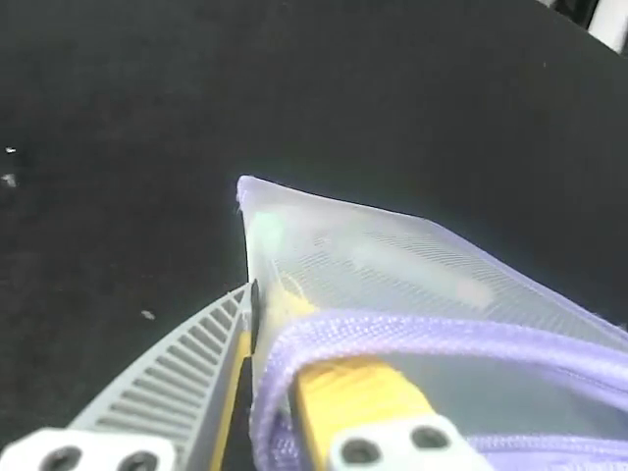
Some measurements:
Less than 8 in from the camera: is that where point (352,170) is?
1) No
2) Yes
1
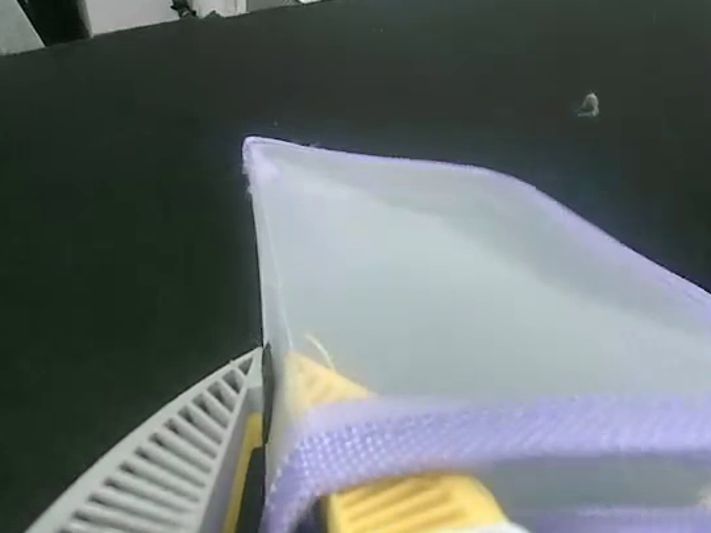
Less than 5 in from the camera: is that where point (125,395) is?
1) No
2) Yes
1
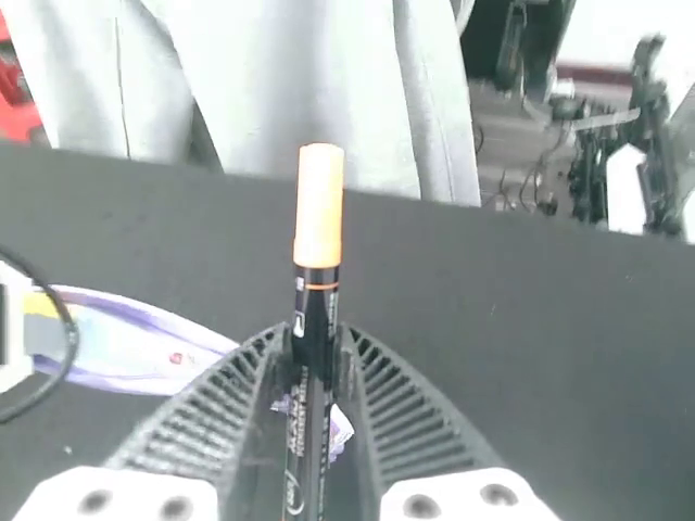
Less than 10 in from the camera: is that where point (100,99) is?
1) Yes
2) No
2
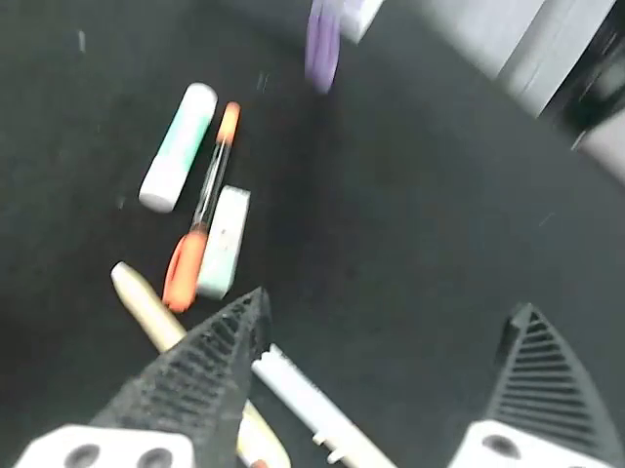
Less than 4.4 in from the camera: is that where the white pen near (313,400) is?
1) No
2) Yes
1
